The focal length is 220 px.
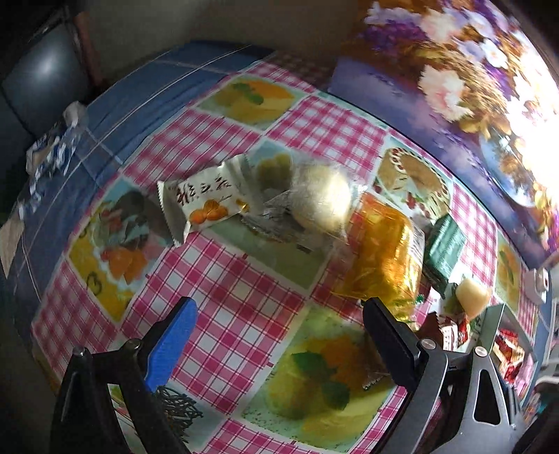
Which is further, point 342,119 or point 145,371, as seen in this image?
point 342,119

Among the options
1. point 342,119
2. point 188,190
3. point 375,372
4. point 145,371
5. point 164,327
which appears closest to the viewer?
point 145,371

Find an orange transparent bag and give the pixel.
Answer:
(384,258)

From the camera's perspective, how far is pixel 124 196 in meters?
0.19

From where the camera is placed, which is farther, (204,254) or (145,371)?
(204,254)

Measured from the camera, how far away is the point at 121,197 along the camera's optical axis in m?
0.19

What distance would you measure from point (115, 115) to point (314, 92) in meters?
0.33

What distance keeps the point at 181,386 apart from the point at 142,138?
0.932ft

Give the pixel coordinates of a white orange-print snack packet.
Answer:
(203, 206)

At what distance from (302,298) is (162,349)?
120 millimetres

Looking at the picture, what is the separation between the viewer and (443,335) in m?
0.12

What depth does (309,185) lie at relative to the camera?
15.3 cm

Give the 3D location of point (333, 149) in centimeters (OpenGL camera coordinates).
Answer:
(6.2, 10.2, -22.2)

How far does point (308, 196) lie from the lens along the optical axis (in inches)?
5.93

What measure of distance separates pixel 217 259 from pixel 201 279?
0.070 feet

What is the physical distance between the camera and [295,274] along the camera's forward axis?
0.573 feet

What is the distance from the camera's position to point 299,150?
0.714 ft

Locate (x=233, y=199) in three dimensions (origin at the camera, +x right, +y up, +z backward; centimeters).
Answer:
(-3.7, 3.4, -17.4)

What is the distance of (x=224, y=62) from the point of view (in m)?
0.29
